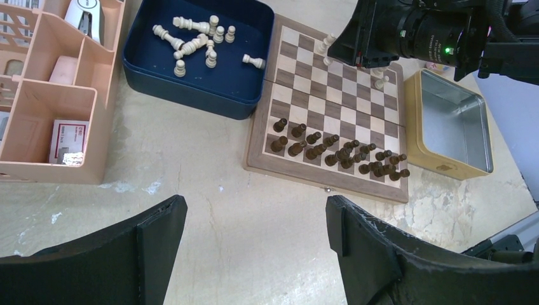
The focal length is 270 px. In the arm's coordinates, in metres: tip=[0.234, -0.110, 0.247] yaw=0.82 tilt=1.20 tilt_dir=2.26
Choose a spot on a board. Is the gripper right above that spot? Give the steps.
Board: pixel (324, 96)
Spot straight below the gripper: (205, 232)
Error right in the picture ≈ 0.174 m
Error up in the picture ≈ 0.225 m
Picture right, in the arm's axes = (cos(yaw), sin(yaw)) = (cos(0.82), sin(0.82)) = (0.682, 0.731)
Picture up, in the arm's axes = (-sin(yaw), cos(yaw)) = (-0.731, 0.682)
Move = error right × picture right + error up × picture up = 0.174 × (0.682, 0.731) + 0.225 × (-0.731, 0.682) = (-0.046, 0.281) m
Target = tip + move = (0.234, -0.110) + (-0.046, 0.281) = (0.188, 0.171) m
Distance to move = √((-0.046)² + 0.281²) = 0.285 m
Lined up (within 0.02 m)? 0.285 ≥ 0.02, so no
